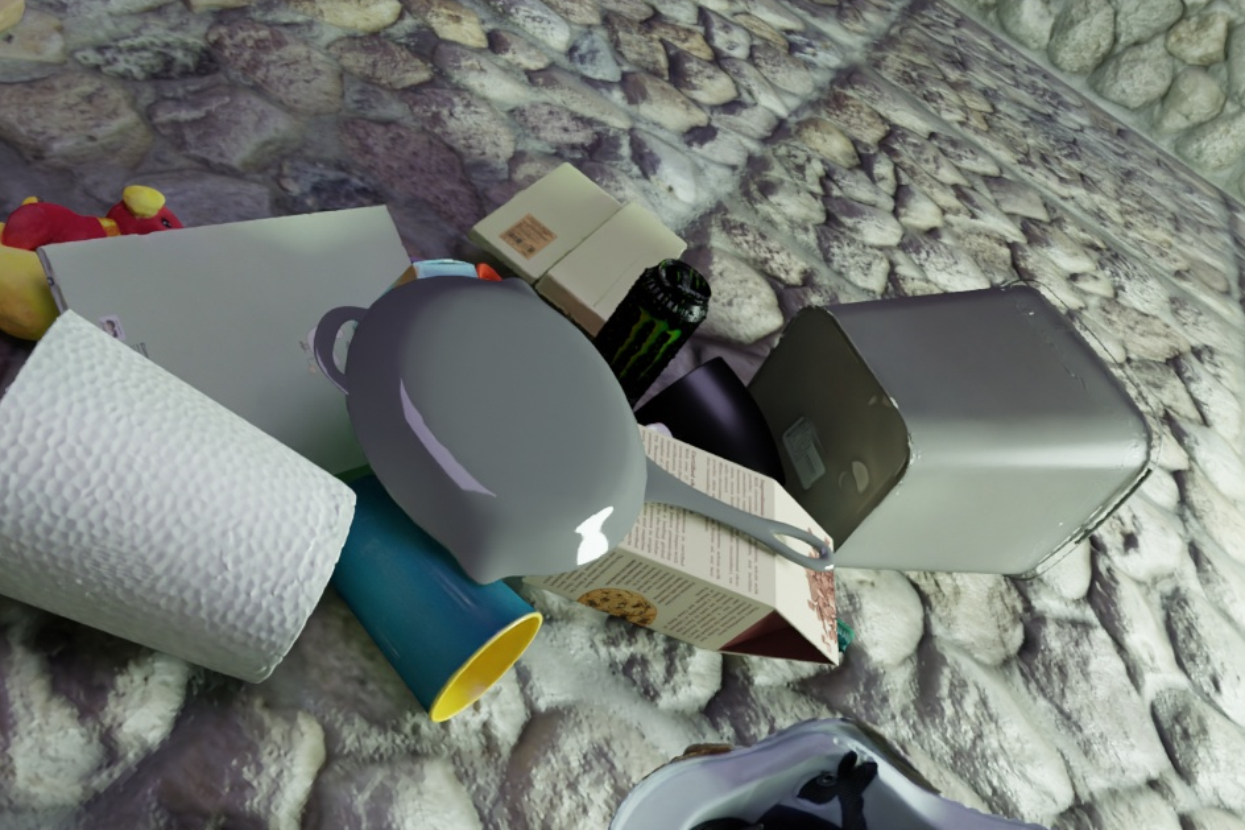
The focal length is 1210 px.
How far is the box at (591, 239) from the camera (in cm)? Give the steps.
Edges: (471, 233), (686, 248)
Physical size ≈ 17.6 cm
Size in pixels = √((686 − 471)² + (248 − 233)²) = 216 px
Distance from the camera = focal length × physical size ÷ size in pixels = 1210 × 17.6 ÷ 216 = 98.6 cm
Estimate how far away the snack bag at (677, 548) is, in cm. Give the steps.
Edges: (525, 580), (840, 661)
Physical size ≈ 20.6 cm
Size in pixels = √((840 − 525)² + (661 − 580)²) = 325 px
Distance from the camera = focal length × physical size ÷ size in pixels = 1210 × 20.6 ÷ 325 = 76.7 cm
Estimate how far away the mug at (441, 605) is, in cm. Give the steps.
Edges: (348, 482), (530, 643)
Physical size ≈ 13.1 cm
Size in pixels = √((530 − 348)² + (643 − 482)²) = 243 px
Distance from the camera = focal length × physical size ÷ size in pixels = 1210 × 13.1 ÷ 243 = 65.2 cm
